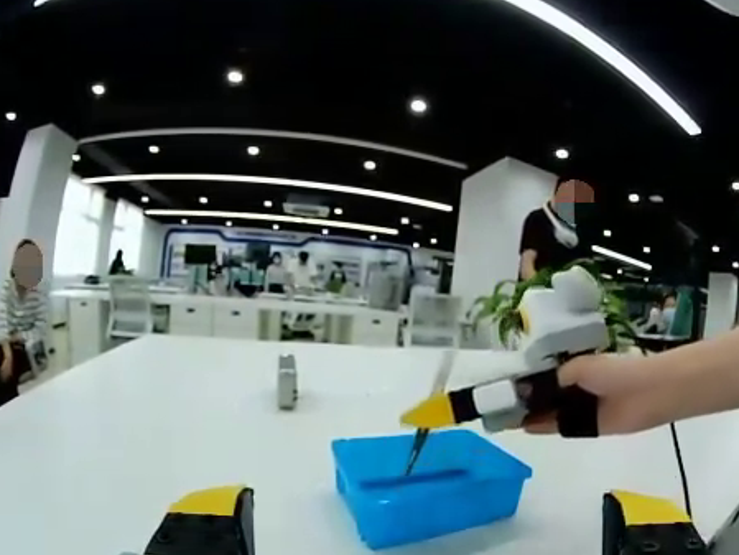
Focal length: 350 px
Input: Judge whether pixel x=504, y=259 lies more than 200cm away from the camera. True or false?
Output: true
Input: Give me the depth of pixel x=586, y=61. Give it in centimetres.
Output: 176.1cm
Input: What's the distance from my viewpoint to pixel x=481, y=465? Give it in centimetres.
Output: 32.4cm
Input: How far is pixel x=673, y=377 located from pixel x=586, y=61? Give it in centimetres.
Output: 261.5cm
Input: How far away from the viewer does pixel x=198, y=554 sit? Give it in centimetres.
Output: 5.5cm
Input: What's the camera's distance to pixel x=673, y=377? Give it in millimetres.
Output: 163mm
